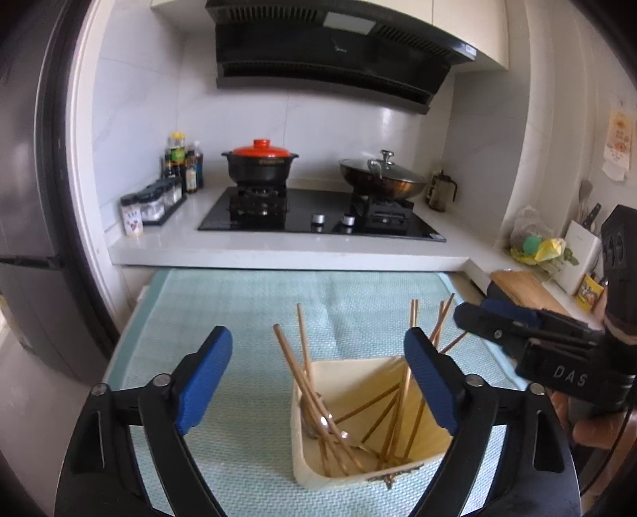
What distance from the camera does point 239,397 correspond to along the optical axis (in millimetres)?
310

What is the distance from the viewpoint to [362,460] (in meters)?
0.234

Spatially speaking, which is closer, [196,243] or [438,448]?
[438,448]

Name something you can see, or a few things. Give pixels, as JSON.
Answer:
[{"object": "cream holder", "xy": [303, 457]}]

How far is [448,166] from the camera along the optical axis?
40.01 inches

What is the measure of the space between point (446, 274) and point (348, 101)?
0.805 meters

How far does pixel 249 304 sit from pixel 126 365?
0.910 feet

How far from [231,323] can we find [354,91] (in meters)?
0.925

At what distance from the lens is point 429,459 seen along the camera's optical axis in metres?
0.152

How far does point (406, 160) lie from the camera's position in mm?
1058

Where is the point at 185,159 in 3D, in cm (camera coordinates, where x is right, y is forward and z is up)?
(-51.7, 81.0, 41.1)

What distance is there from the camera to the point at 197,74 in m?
0.716

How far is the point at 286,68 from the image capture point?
698 millimetres

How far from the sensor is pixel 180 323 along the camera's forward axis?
409 millimetres

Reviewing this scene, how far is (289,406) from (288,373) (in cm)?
6.0

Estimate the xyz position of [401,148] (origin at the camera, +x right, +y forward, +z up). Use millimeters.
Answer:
(400, 1023, 544)

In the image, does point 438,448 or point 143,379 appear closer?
point 438,448

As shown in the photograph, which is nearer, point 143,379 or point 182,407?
point 182,407
